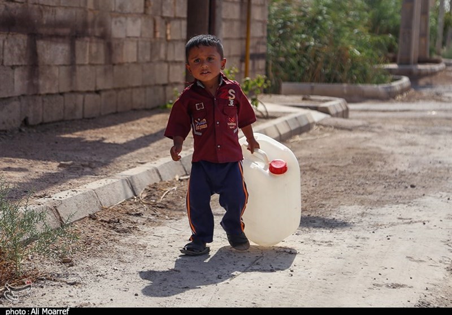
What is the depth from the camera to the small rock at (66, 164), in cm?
682.0
